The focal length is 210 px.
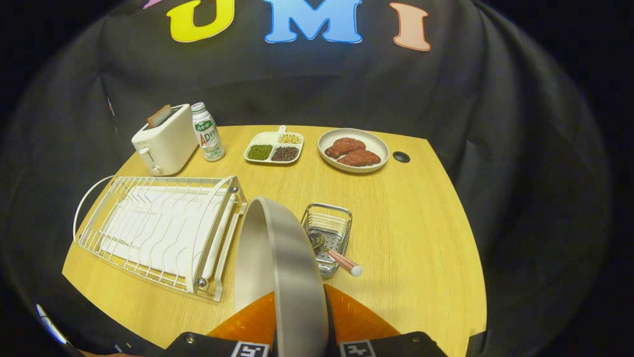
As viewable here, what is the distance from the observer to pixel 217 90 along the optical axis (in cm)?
67.0

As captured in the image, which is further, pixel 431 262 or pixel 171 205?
pixel 171 205

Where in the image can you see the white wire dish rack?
(163,230)

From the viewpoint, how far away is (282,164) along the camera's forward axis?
540 mm

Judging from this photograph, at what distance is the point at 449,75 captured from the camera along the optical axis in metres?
0.612

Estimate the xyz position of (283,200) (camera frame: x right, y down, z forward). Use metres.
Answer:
(-0.073, 0.052, 0.447)

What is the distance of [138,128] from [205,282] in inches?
36.26

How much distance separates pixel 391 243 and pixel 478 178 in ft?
2.190

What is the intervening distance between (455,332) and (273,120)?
925 mm

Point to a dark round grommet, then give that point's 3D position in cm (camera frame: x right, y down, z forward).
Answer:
(401, 156), at (24.3, -7.7, 57.3)

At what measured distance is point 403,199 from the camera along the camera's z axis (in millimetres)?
449

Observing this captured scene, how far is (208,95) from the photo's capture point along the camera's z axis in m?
0.676

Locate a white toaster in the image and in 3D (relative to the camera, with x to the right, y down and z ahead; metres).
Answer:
(165, 140), at (-0.385, -0.129, 0.435)

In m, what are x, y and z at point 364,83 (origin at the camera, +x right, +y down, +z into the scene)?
(0.179, -0.414, 0.699)

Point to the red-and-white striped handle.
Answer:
[344,262]

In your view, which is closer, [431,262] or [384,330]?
[384,330]

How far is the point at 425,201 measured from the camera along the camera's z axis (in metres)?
0.445

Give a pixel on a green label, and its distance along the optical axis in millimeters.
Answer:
[205,125], 468 millimeters

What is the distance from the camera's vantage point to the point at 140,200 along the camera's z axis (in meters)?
0.415

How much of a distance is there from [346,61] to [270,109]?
357 millimetres

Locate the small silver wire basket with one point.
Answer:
[328, 229]

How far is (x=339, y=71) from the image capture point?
66.7cm

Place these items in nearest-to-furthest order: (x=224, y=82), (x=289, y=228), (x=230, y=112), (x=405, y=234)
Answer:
(x=289, y=228) < (x=405, y=234) < (x=224, y=82) < (x=230, y=112)
